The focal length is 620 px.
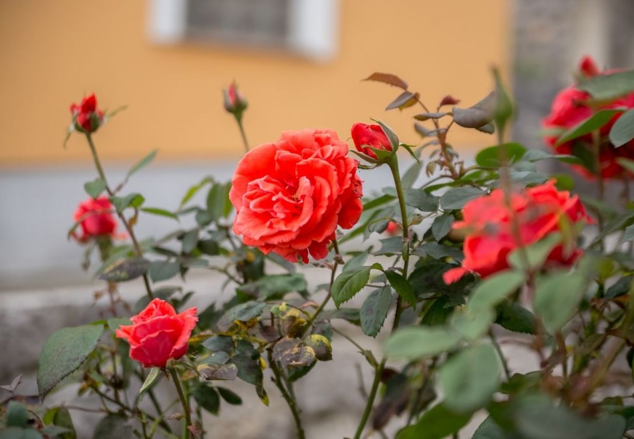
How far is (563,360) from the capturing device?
1.49ft

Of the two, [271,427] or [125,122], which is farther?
[125,122]

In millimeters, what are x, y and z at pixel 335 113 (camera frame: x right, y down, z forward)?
(109, -613, 3600)

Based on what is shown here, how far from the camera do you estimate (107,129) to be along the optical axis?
10.8 ft

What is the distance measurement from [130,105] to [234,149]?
0.62 meters

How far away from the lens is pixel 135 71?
3.32 meters

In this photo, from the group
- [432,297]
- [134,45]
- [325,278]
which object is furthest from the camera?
[134,45]

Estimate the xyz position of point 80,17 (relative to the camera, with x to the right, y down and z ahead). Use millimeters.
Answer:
(-1216, -1036, 3184)

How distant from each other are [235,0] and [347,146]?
3505 mm

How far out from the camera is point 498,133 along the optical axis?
353mm

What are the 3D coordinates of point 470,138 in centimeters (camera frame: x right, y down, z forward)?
(96, -51, 388)

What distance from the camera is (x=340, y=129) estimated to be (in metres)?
3.62

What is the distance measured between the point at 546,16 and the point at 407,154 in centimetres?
230

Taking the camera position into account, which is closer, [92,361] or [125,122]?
[92,361]

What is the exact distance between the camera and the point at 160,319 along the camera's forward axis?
0.50 m

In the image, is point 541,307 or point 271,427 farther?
point 271,427

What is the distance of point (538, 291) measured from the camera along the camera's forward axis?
1.04ft

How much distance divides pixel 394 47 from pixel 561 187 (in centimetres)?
317

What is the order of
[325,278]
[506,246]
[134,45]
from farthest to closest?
[134,45], [325,278], [506,246]

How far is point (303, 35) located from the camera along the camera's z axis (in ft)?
11.9

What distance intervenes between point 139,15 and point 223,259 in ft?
7.32

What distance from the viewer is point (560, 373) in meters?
0.93

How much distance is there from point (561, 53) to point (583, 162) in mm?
3964
